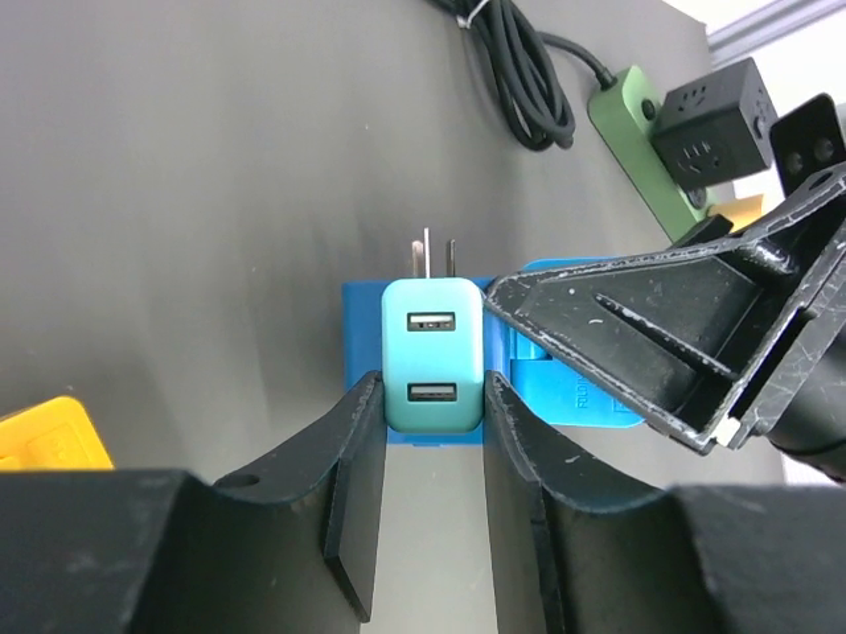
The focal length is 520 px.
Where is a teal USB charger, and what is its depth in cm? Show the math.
Position in the image: (432, 344)
Endpoints: (432, 279), (432, 432)
Apparent span = 432 - 279 = 153 px
Real span ≈ 3.9 cm
Distance = focal length · real span / apparent span = 520 · 3.9 / 153 = 13.3 cm
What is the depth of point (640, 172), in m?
0.401
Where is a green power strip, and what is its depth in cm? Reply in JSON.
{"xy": [617, 111], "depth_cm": 37.1}
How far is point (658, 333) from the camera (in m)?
0.163
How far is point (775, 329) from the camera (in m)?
0.153
